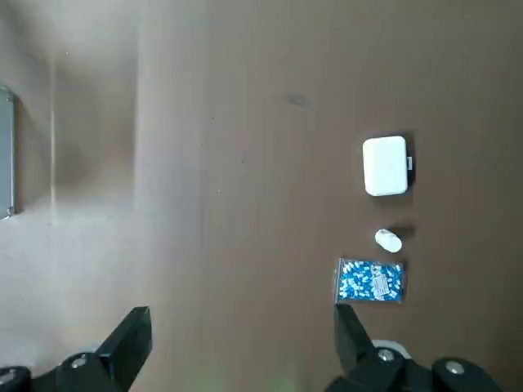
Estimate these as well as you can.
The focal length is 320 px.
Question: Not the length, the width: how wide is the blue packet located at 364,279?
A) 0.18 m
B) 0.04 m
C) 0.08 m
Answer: C) 0.08 m

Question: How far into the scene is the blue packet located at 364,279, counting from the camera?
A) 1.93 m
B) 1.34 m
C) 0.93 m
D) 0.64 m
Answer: D) 0.64 m

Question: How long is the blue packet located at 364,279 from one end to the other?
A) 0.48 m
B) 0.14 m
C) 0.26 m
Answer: B) 0.14 m

